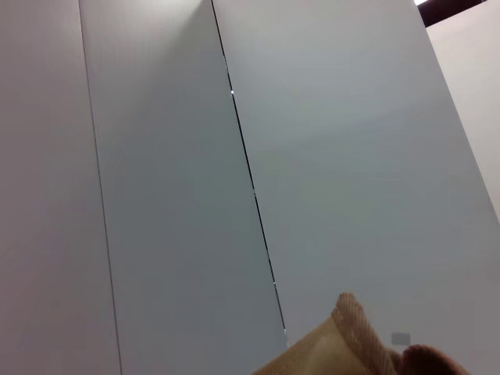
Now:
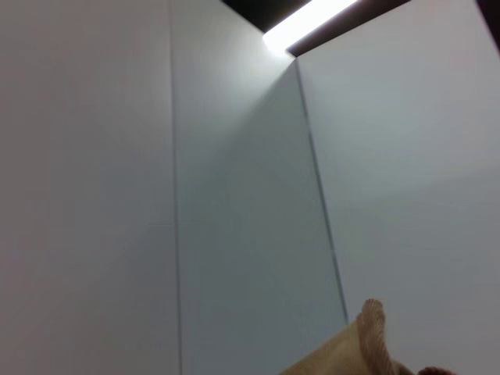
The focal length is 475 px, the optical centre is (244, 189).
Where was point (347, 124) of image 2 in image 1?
[266, 63]
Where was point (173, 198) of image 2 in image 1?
[93, 150]
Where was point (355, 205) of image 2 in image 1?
[275, 146]
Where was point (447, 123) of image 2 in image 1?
[363, 64]
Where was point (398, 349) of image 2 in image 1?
[317, 282]
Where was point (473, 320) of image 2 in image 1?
[384, 252]
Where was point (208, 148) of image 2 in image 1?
[126, 92]
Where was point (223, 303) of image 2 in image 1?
[155, 256]
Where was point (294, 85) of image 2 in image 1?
[211, 19]
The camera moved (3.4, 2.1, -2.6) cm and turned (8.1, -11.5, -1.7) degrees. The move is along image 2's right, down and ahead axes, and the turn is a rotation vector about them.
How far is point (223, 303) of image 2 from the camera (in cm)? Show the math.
In image 1: (155, 256)
Lens distortion: small
With the camera's turn undone = (155, 256) rotated by (-8.1, 11.5, 1.7) degrees = (247, 323)
Disparity in x = 247 − 223 = 24 px
Pixels from centre = 247 − 244 = 3 px
Depth = (focal length × move right − pixels from centre × move ahead) / disparity = (475 × 3.4 − 3 × (-2.6)) / 24 = (1615 − (-7.8)) / 24 = 1622.8 / 24 = 67.6 cm
